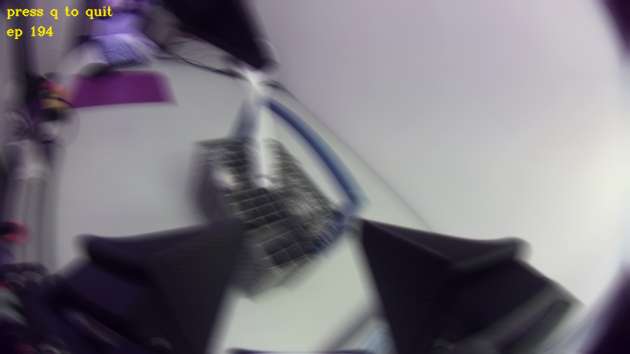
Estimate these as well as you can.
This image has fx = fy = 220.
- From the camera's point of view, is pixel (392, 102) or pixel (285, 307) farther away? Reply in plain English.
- Pixel (392, 102), by depth.
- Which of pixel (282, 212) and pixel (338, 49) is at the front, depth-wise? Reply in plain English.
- pixel (282, 212)
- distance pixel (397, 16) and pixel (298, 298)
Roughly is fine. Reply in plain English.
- About 85 cm.
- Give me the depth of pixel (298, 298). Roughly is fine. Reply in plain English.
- Roughly 31 cm.
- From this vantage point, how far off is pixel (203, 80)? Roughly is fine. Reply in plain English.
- Roughly 75 cm.
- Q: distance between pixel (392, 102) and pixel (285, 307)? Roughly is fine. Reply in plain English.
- ~67 cm
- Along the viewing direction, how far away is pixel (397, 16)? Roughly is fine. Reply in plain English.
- The camera is 60 cm from pixel (397, 16).
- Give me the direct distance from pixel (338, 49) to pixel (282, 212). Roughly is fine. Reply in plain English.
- Roughly 74 cm in a straight line.
